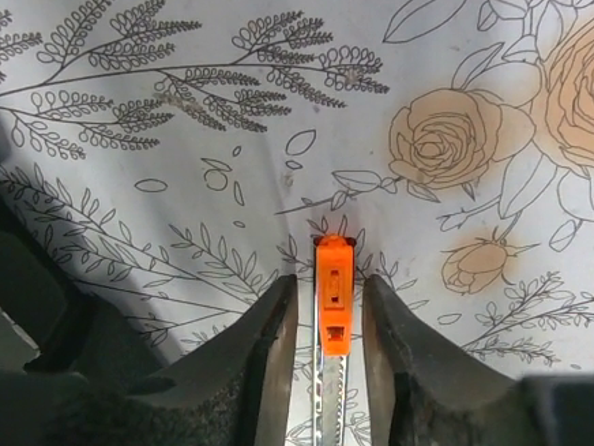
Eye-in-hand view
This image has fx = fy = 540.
Question: how far is it point <553, 333> to point <470, 108>
I need it in centimetres. Digits only.
Answer: 8.0

Question: So how far is point <582, 137> from point <334, 355>? I need it in centimetres. Digits only.
Answer: 8.7

Question: What's the camera's distance to point <582, 137>? I need it in centimetres. Digits only.
Answer: 12.3

Question: Depth to point <387, 330>, please. I need it in centimetres. Digits only.
Answer: 10.0

Question: For point <376, 364> and point <334, 355>, which is farther from the camera?
Answer: point <334, 355>

Question: Camera distance of point <470, 108>? I need it in centimetres. Digits only.
Answer: 12.1

Question: Give me the depth of point <553, 333>. I need it in centimetres. Digits only.
Answer: 15.8

